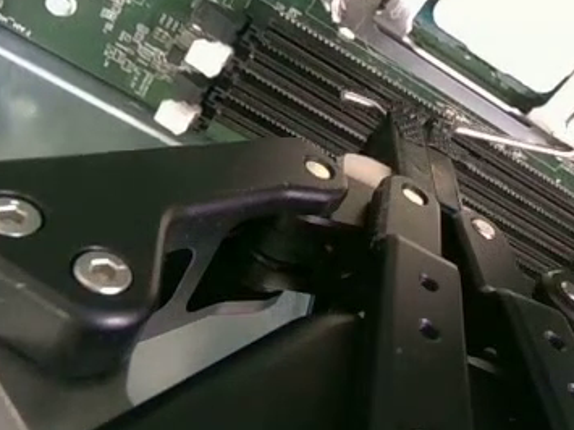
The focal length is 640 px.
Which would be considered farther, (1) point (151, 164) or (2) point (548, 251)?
(2) point (548, 251)

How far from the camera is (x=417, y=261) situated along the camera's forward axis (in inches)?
3.74

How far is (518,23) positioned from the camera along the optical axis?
14.8cm

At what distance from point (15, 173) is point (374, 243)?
2.01 inches

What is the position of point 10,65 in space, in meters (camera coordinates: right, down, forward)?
(-0.073, -0.040, 0.179)

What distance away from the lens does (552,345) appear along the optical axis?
0.301 feet

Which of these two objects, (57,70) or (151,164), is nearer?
(151,164)

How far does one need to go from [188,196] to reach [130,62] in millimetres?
106

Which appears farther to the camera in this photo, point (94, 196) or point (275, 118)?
point (275, 118)

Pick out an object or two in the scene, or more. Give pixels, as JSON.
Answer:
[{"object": "thin wire locking lever", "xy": [529, 141]}]

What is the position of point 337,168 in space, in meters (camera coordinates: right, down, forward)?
(0.009, -0.008, 0.114)

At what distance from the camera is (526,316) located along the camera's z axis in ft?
0.30

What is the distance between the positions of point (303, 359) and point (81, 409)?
0.97 inches

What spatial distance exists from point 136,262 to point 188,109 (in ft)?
0.33

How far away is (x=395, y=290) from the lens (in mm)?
86

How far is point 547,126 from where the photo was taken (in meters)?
0.17

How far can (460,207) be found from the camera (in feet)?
0.41

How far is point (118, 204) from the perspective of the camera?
83 mm
